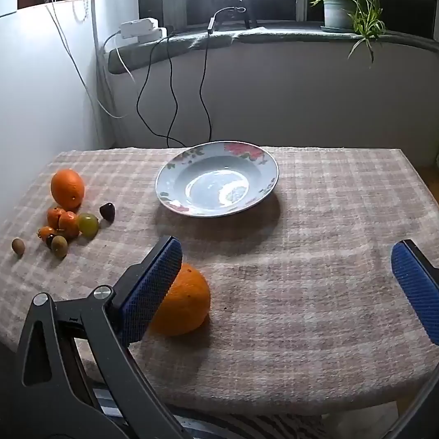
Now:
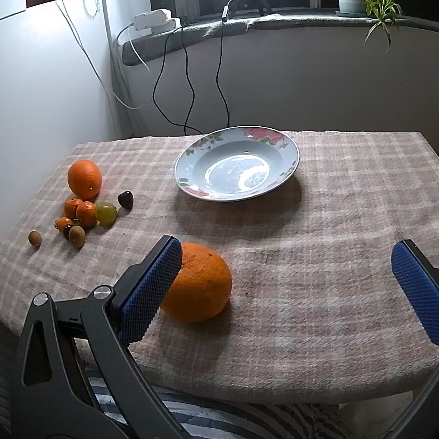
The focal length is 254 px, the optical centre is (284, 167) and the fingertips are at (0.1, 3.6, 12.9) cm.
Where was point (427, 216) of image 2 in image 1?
[404, 233]
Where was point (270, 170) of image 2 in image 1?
[250, 186]
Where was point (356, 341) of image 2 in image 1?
[333, 356]
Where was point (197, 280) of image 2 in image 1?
[176, 295]
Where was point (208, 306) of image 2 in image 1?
[187, 320]
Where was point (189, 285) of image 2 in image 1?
[168, 300]
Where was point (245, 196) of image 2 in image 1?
[224, 212]
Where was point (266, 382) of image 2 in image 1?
[246, 394]
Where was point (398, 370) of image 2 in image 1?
[375, 383]
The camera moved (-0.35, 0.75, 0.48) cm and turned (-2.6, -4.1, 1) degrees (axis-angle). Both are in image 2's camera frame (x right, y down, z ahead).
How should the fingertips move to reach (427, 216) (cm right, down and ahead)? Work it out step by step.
Match in image 1: (404, 233)
Lens distortion: too large to triangulate
Depth by eye ~ 28.7 cm
Right of the camera ~ 18.4 cm
Down from the camera ~ 6.3 cm
Offset = (right, down, depth) - fingertips = (18.4, 6.3, 28.7) - (0.1, 3.6, 12.9) = (18.3, 2.7, 15.8) cm
Between the fingers? no
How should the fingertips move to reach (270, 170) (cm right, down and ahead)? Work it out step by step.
Match in image 1: (250, 186)
Lens distortion: small
Corrected for the turn = (250, 186) rotated by (2.6, 4.1, -1) degrees = (269, 175)
Parallax in y = 175 - 170 = 5 px, too small to triangulate
Depth by eye ~ 36.5 cm
Right of the camera = (x - centre x) * depth / focal length = (270 - 284) * 36.5 / 254 = -2.0 cm
Down from the camera = (y - centre y) * depth / focal length = (170 - 167) * 36.5 / 254 = 0.4 cm
Offset = (right, down, depth) - fingertips = (-2.0, 0.4, 36.5) - (0.1, 3.6, 12.9) = (-2.1, -3.2, 23.6) cm
Between the fingers? no
